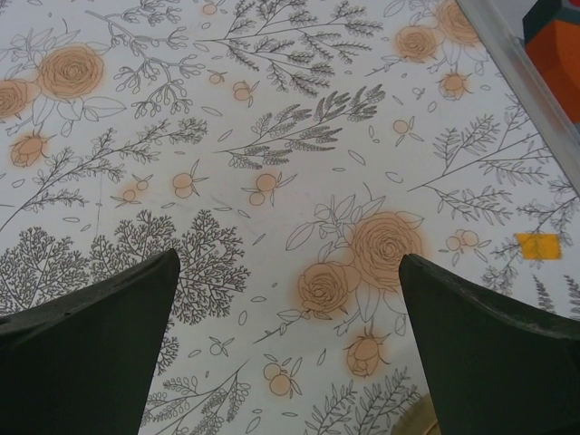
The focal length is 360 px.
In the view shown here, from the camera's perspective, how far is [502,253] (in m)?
0.198

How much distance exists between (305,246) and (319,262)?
0.037ft

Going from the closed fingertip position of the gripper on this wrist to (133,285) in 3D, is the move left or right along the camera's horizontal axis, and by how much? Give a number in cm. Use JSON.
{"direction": "left", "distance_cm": 4.7}

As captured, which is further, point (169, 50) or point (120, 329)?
point (169, 50)

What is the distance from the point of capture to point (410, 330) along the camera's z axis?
185mm

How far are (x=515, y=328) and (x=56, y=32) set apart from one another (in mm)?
288

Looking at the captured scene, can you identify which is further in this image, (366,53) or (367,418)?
(366,53)

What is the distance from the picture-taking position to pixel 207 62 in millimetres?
225

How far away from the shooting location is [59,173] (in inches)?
7.93

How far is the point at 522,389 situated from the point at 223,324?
0.140 metres

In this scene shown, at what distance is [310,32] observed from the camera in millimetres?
234

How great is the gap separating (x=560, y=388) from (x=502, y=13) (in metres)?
0.302

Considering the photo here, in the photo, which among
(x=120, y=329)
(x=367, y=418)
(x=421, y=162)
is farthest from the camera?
(x=421, y=162)

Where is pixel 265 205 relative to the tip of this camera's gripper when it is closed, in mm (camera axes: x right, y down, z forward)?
(-13, -25, 52)

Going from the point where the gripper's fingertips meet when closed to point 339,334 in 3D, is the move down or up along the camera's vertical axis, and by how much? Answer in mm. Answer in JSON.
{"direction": "down", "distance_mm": 42}

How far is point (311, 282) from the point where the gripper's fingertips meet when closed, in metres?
0.046

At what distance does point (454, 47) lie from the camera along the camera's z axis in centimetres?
23.5

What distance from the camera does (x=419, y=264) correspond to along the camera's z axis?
13.0 centimetres

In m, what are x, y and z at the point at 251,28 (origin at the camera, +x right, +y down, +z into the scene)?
(-0.027, -0.123, 0.233)

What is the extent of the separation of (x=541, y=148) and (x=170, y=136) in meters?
0.225

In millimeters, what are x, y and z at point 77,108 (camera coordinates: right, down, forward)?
(-129, -65, 213)

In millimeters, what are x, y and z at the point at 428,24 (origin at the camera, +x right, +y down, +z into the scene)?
(92, -129, 239)

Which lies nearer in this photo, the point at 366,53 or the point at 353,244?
the point at 353,244

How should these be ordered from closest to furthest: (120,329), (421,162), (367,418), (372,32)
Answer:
(120,329) → (367,418) → (421,162) → (372,32)

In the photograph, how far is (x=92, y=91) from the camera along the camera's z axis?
0.216 metres

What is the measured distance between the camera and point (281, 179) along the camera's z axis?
0.205 meters

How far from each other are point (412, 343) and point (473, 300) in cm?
10.2
